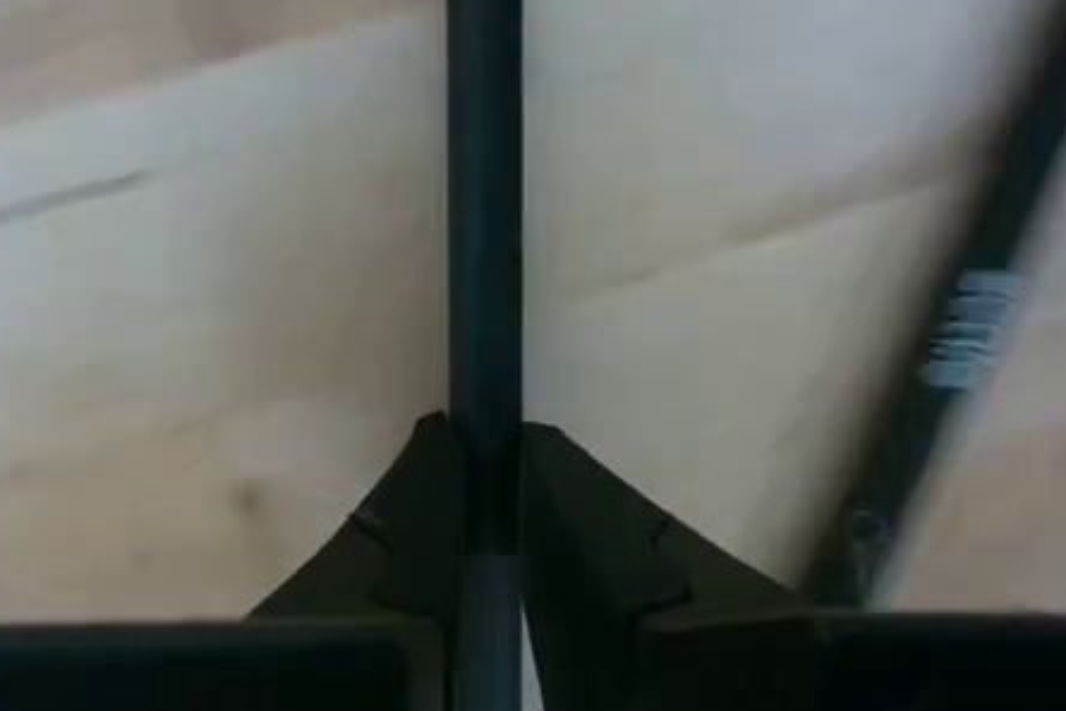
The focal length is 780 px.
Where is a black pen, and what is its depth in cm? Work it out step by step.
Position in the image: (983, 278)
Endpoints: (957, 242), (1025, 272)
Span in the image = √((1025 - 957)² + (272 - 242)²) = 74 px
Actual span ≈ 1.1 cm
Distance = focal length × actual span / span in the image = 780 × 1.1 / 74 = 11.6 cm
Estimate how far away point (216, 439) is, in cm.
10.8
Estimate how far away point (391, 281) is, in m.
0.110
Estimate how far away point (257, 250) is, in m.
0.107
